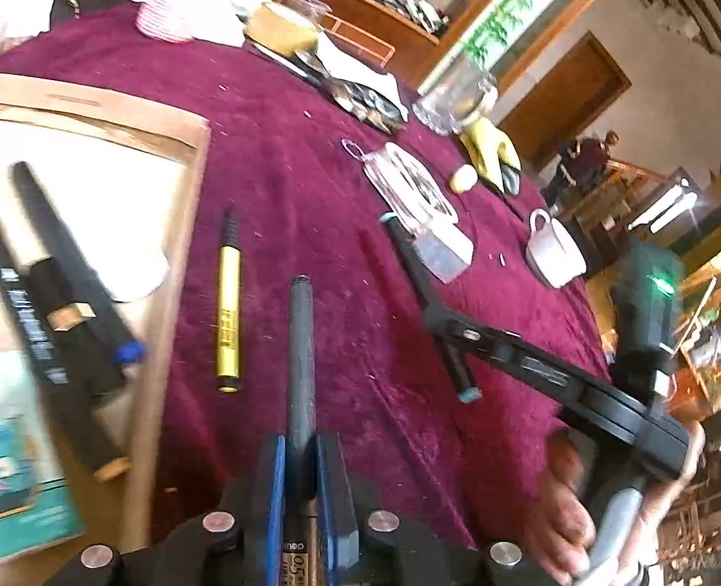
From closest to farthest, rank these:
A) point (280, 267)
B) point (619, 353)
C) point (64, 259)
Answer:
point (64, 259), point (619, 353), point (280, 267)

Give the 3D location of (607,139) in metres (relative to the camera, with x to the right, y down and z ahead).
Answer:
(2.145, -1.363, 2.760)

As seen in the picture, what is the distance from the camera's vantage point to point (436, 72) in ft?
3.969

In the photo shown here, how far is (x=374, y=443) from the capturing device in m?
0.219

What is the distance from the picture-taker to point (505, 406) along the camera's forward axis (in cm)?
31.9

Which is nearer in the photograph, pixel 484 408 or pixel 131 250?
pixel 131 250

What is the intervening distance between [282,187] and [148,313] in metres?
0.166

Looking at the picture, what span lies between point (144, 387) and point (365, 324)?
0.159 metres

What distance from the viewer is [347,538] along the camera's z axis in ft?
0.230

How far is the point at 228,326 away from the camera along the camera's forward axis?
0.200 m

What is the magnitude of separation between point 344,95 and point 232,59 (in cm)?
14.4

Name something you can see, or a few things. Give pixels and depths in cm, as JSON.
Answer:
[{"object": "yellow pen", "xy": [228, 313], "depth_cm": 20.4}, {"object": "grey gel pen", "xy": [301, 371], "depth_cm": 13.0}, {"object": "cardboard box", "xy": [164, 332], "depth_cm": 14.0}]

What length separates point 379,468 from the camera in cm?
21.0

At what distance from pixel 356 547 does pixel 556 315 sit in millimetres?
518

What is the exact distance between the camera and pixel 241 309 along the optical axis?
0.217 metres

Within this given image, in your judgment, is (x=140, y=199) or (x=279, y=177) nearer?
(x=140, y=199)

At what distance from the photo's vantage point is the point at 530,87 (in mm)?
4043

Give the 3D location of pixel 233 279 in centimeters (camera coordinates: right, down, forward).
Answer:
(-7.1, -0.8, 21.8)
